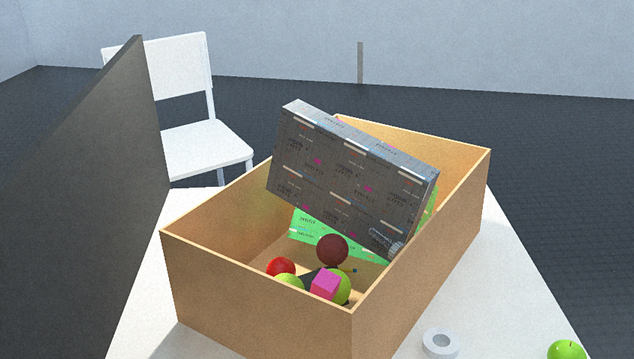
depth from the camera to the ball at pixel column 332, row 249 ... 99.1 centimetres.
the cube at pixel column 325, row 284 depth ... 88.7 centimetres.
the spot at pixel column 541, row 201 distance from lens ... 263.9 centimetres.
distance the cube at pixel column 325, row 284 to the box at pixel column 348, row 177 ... 22.6 centimetres.
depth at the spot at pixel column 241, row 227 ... 118.0 centimetres.
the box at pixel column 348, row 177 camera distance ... 102.7 centimetres.
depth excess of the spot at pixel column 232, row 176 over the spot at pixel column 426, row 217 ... 184.0 centimetres.
